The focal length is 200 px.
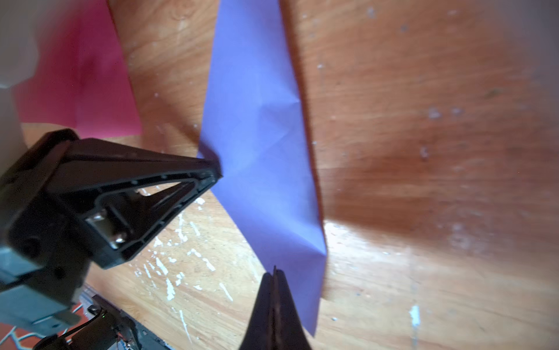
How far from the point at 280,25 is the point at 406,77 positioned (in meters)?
0.06

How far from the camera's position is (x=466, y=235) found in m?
0.08

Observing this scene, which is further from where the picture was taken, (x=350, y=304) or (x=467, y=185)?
(x=350, y=304)

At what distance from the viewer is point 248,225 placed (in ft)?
0.47

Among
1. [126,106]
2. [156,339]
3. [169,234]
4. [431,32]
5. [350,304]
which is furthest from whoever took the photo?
[156,339]

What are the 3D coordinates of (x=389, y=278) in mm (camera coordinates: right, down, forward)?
(62, 53, 104)

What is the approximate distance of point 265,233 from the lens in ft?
0.45

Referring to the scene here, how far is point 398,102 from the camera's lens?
82mm

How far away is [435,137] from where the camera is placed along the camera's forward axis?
7.9cm

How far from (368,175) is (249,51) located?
87 millimetres

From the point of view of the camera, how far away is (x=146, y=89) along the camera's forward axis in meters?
0.16

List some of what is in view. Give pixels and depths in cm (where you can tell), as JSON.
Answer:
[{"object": "paper", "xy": [259, 136], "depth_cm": 11.7}, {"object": "pink sheet", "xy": [78, 75]}]

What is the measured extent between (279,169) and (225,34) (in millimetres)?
79

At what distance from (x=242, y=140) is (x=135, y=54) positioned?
0.400 ft

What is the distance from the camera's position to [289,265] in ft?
0.44

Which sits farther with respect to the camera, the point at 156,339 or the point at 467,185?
the point at 156,339

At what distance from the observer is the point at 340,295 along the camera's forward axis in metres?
0.12

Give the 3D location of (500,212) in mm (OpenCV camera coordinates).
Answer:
(88, 15, 76)
